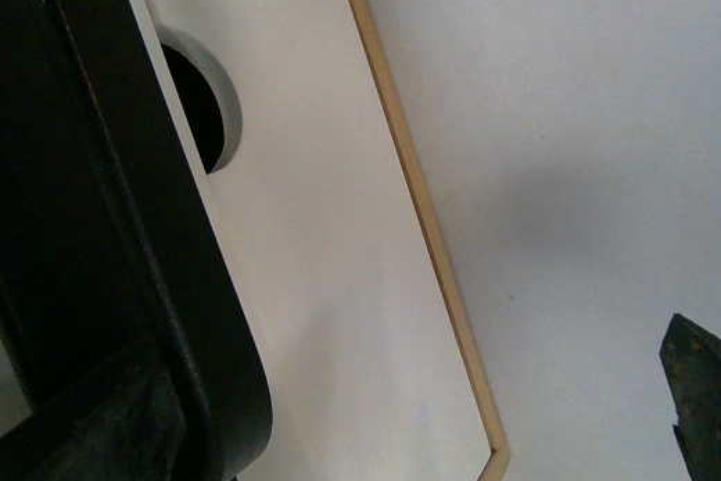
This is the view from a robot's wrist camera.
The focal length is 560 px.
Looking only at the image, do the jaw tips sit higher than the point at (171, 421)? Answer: Yes.
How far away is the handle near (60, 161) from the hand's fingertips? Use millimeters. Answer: 67 mm.
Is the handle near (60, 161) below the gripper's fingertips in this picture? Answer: No.
